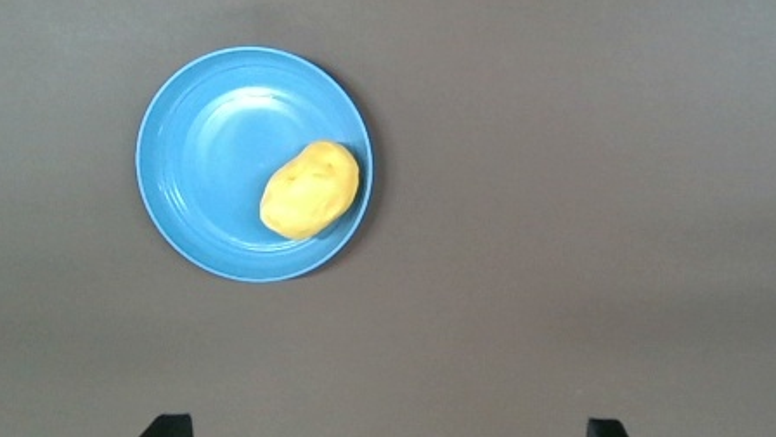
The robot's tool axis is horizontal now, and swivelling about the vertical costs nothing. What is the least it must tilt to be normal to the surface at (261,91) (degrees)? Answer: 82 degrees
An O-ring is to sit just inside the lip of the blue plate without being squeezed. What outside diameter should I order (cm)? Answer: 18.8 cm
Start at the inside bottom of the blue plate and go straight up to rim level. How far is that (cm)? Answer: 1.7 cm
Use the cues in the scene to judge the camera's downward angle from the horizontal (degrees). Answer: 78 degrees
